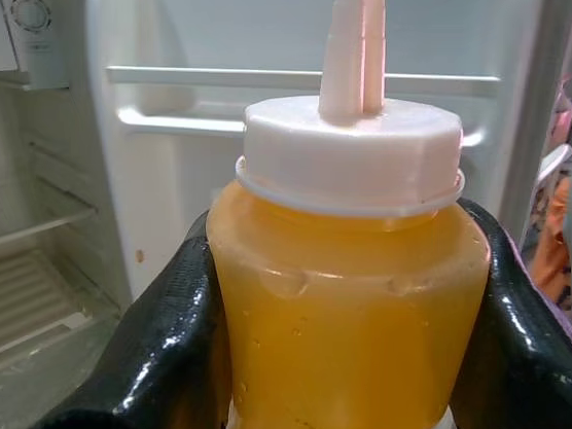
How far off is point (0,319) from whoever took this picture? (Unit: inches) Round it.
25 inches
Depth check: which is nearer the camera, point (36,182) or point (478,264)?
Point (478,264)
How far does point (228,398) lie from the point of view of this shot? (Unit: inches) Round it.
3 inches
